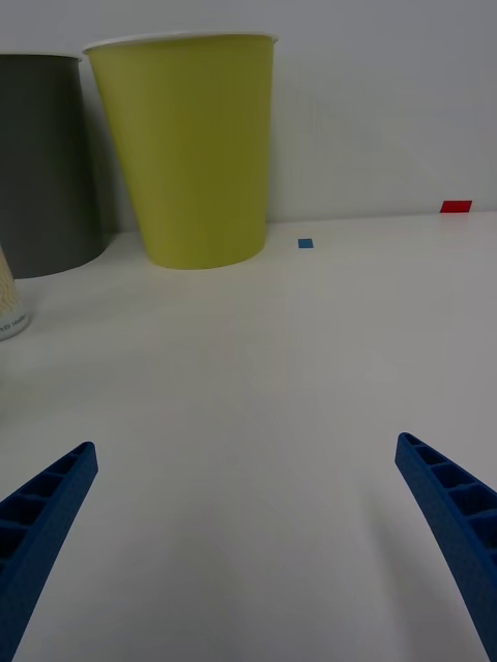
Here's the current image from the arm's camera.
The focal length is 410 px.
1. What's the distance from my viewpoint to the spot at (x=302, y=378), in centimeters? Leave out the unit.
29.6
2. Give me the range from the camera to the spot at (x=94, y=133). In centimeters, please. Leave out the unit.
55.1
3. How far does the spot at (x=462, y=155) sit from the spot at (x=207, y=19), in centimeters? Leave out the unit.
39.2
4. Say the depth of the spot at (x=389, y=113). In centimeters, please. Leave out the unit.
55.3
5. What is the depth value of the spot at (x=436, y=334), in centimeters? Leave out the unit.
33.4
6. Who is nearer to the camera, the spot at (x=207, y=19) or the spot at (x=462, y=155)?
spot at (x=207, y=19)
7. What distance is the spot at (x=143, y=201) from the camera at, in centimeters? Leave out the unit.
46.2
